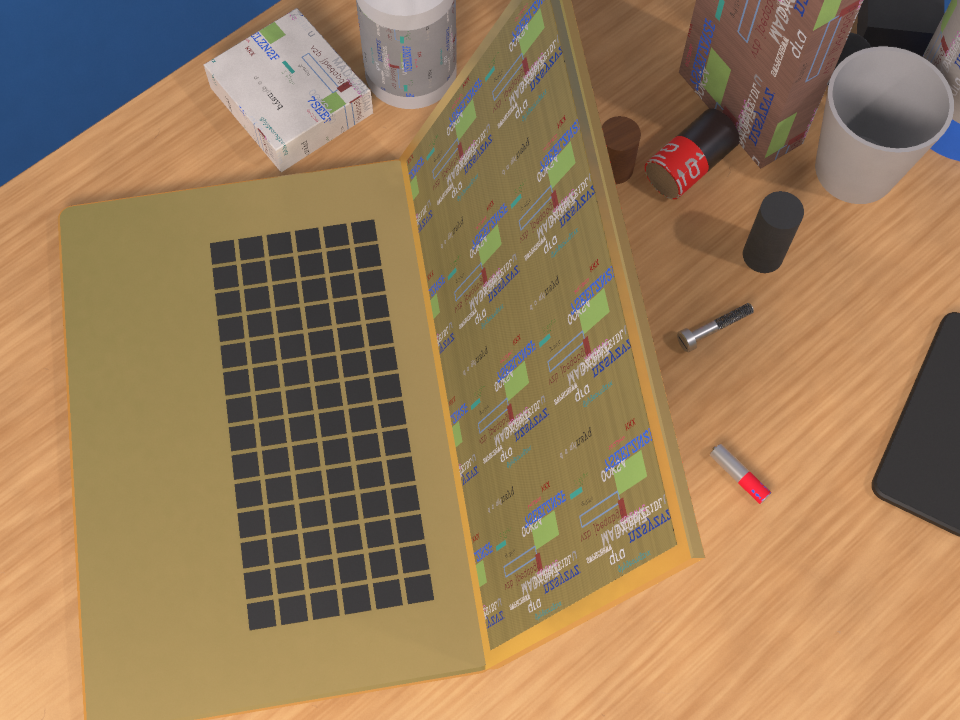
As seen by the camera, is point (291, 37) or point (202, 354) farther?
point (291, 37)

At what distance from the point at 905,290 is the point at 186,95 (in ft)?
1.702

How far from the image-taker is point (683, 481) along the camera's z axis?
0.635 meters

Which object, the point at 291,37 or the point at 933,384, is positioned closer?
the point at 933,384

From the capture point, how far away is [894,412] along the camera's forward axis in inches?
34.26

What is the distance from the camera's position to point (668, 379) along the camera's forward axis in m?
0.878

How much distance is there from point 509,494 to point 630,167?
0.270m

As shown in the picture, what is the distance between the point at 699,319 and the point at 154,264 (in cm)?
36.4

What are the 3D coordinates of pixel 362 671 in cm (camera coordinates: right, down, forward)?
(-6.9, 18.3, 79.1)

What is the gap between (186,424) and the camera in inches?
33.51

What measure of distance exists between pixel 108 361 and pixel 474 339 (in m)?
0.241

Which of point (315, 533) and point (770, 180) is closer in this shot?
point (315, 533)

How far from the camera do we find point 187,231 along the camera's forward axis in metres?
0.905

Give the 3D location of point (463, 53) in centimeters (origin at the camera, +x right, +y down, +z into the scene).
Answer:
(-1.2, -22.3, 97.8)

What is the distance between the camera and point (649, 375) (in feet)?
2.148

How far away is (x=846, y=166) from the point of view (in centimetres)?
88.7

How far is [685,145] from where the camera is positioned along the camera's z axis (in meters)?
0.910
